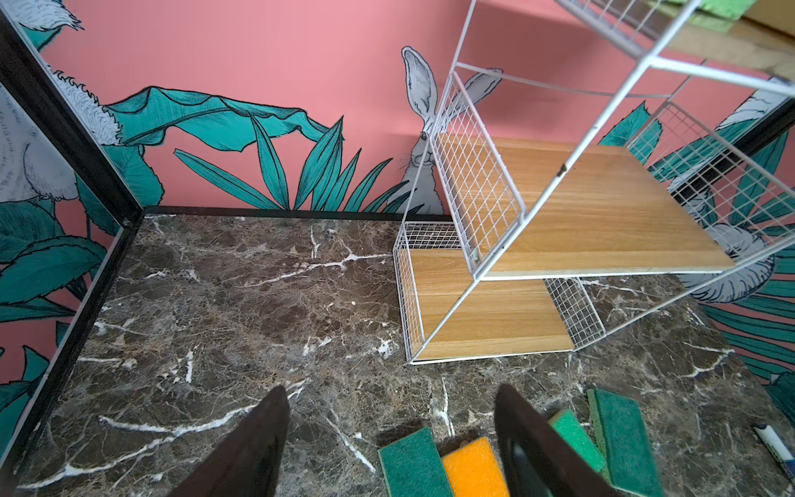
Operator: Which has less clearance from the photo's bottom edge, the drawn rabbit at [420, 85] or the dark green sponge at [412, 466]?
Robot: the dark green sponge
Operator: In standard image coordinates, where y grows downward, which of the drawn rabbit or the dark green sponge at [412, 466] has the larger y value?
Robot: the dark green sponge
